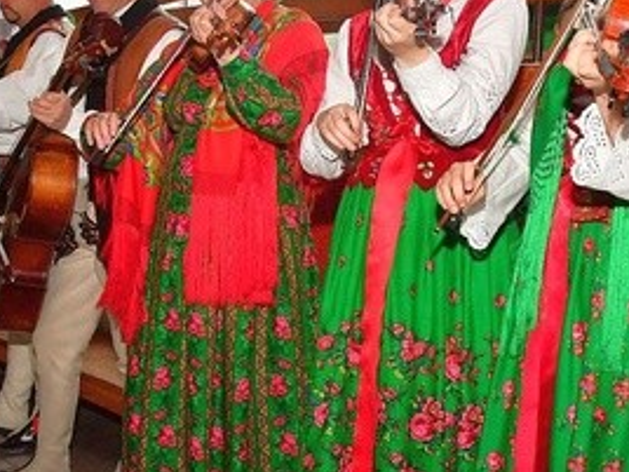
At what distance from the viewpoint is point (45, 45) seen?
10.6 ft

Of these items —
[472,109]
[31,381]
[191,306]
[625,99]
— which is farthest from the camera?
[31,381]

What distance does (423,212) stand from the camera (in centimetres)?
199

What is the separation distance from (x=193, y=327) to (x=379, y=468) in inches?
21.7

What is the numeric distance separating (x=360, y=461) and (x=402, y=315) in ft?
1.02

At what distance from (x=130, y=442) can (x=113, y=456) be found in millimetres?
1435

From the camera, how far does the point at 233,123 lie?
2286 mm

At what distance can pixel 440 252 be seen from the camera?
6.45 feet

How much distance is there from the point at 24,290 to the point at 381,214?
147 cm

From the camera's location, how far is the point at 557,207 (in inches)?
69.4

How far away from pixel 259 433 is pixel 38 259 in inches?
41.5

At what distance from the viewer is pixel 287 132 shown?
85.3 inches

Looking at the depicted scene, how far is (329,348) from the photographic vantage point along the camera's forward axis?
208 cm

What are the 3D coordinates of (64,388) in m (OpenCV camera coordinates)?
(-0.75, 0.46, 3.11)

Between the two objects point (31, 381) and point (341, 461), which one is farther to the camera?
point (31, 381)

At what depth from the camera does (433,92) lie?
1.79 m

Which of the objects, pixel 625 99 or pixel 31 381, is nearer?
pixel 625 99

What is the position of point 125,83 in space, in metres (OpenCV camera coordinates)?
(-0.49, -0.39, 2.68)

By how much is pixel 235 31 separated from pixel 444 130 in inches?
19.5

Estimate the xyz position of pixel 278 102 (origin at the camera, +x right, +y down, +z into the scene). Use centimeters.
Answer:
(-8, -27, 213)

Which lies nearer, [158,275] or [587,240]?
[587,240]

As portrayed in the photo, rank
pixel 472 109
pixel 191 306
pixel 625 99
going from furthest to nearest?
pixel 191 306 > pixel 472 109 > pixel 625 99

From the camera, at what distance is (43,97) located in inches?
109
